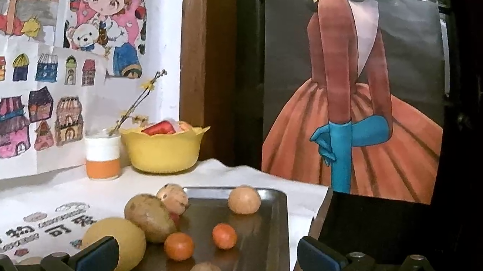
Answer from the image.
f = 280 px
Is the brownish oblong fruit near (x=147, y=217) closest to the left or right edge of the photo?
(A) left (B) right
(A)

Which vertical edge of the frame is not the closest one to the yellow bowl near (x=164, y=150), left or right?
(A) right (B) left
(A)

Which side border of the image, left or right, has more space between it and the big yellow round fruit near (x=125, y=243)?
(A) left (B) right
(B)

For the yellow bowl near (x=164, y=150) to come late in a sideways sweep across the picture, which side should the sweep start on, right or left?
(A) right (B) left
(A)

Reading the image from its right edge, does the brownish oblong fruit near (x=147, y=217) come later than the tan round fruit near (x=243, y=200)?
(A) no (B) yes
(B)

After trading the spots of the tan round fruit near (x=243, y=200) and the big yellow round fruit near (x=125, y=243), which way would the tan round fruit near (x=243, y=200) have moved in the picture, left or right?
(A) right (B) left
(B)

